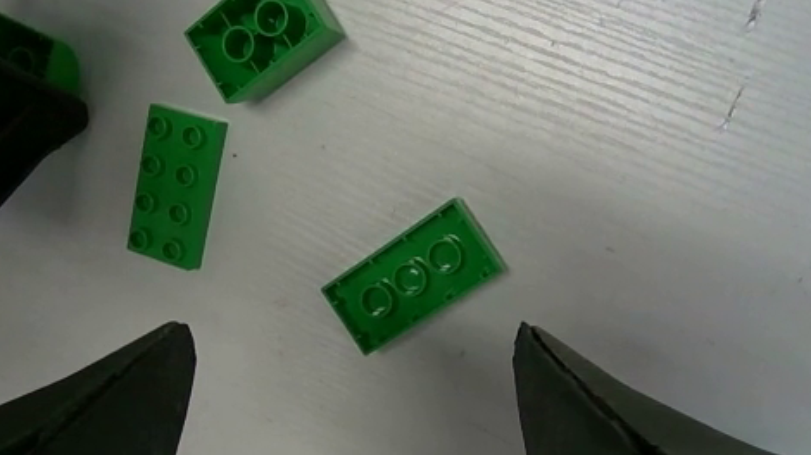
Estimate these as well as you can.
With scissors working down from the picture's top, which of the green lego near x=271, y=26 or the green brick near x=444, y=255 do they reach first?
1) the green brick
2) the green lego
2) the green lego
Switching this landscape shot to portrait by rotating it 90 degrees to the left, is the green lego near x=271, y=26 above or below the green brick near x=444, y=255?
1) above
2) below
2) below
With a horizontal ruler's zero at the left edge of the photo, which has the smaller reading, the green brick near x=444, y=255 or the green lego near x=271, y=26?
1) the green brick
2) the green lego
2) the green lego
